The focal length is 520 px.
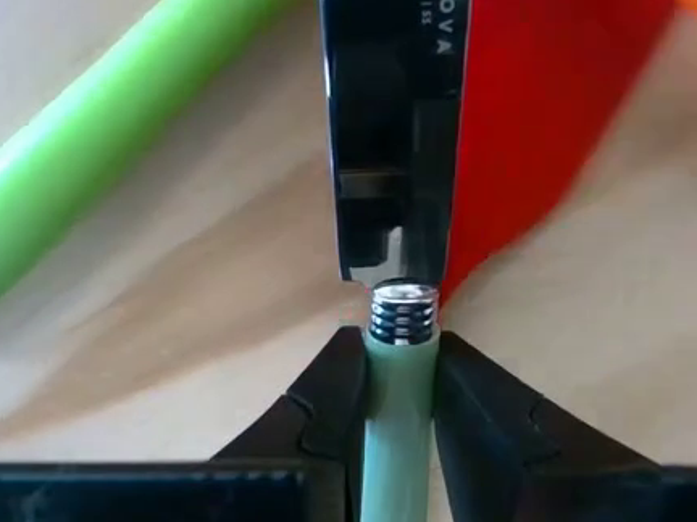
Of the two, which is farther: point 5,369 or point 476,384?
point 5,369

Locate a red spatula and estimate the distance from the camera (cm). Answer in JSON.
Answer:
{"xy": [533, 116], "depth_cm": 9.3}

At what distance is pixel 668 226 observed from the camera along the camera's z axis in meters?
0.10

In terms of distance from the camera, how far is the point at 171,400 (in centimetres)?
11.9

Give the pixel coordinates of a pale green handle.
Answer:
(396, 453)

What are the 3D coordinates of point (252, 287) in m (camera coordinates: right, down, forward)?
(-0.019, 0.005, 0.105)

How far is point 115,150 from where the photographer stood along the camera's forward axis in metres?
0.08

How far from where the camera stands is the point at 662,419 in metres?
0.13

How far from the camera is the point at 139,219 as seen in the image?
0.316 ft

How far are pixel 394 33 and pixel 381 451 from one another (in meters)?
0.07

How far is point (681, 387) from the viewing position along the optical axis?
0.414 ft

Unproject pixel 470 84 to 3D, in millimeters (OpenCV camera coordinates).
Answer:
(21, -31, 91)

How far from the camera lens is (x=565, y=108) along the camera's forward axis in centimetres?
9.2

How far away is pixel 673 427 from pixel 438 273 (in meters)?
0.09

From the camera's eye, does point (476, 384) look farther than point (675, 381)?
No

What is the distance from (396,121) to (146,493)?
0.203ft

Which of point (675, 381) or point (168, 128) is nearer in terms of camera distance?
point (168, 128)

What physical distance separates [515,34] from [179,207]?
6.5cm

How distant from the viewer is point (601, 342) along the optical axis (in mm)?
118
